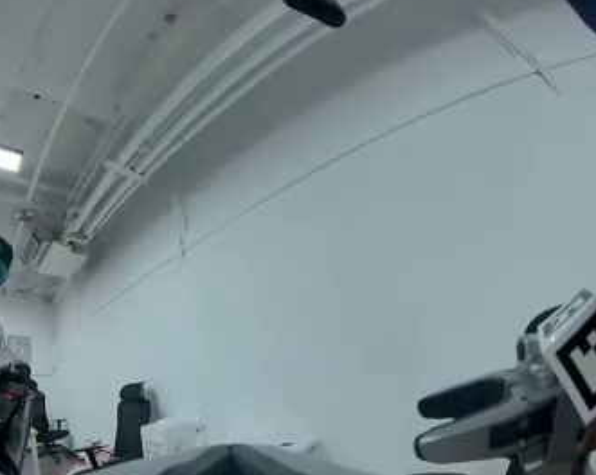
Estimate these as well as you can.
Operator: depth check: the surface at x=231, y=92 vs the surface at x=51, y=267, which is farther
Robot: The surface at x=51, y=267.
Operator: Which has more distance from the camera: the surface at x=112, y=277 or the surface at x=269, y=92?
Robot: The surface at x=112, y=277.
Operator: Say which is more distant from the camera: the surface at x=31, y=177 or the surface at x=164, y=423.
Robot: The surface at x=31, y=177.
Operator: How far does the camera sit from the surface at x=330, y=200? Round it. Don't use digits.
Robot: One hundred fifty centimetres.
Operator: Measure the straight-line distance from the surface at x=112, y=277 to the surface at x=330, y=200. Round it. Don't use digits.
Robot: Two hundred sixty centimetres.
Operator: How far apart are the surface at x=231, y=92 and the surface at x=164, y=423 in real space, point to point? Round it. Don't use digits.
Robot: Two hundred twenty centimetres.
